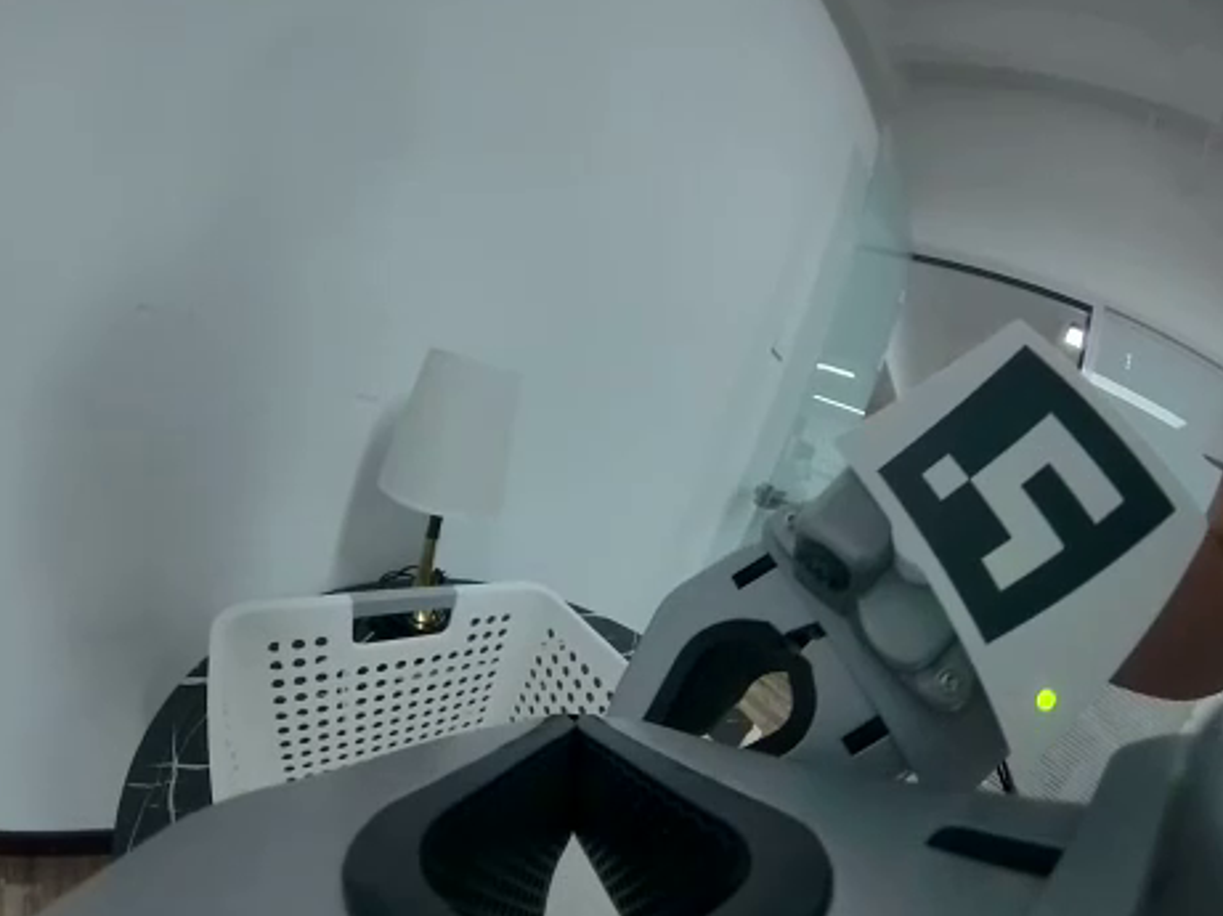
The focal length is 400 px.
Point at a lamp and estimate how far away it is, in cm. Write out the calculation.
Position in the image: (447, 460)
Edges: (388, 454), (502, 490)
Size in pixels = √((502 − 388)² + (490 − 454)²) = 120 px
Actual size ≈ 13.9 cm
Distance = focal length × actual size / size in pixels = 400 × 13.9 / 120 = 46.3 cm
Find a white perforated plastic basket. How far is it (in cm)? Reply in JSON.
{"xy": [306, 702], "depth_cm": 24.3}
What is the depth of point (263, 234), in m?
0.33
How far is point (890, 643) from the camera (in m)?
0.09
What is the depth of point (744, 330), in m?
0.91
